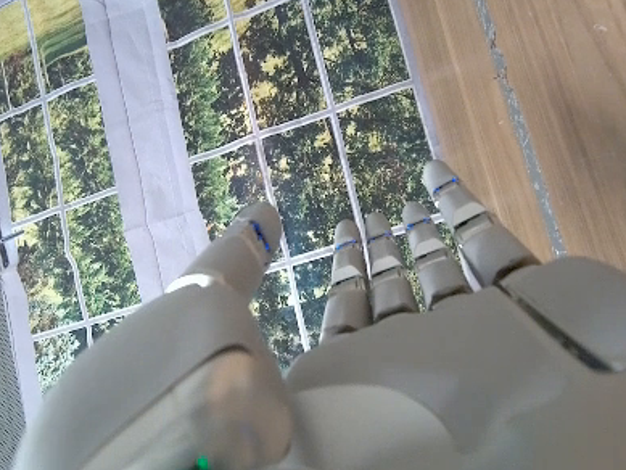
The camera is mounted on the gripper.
In camera coordinates, the surface at (8, 372) has a depth of 1.13 meters.
The camera sees the surface at (527, 148) at a depth of 0.22 meters.
Measured point to point, the surface at (362, 44) and the surface at (8, 372) are 1.28 meters apart.
The surface at (525, 116) is at a depth of 0.21 meters.
The surface at (362, 44) is at a depth of 0.51 meters.
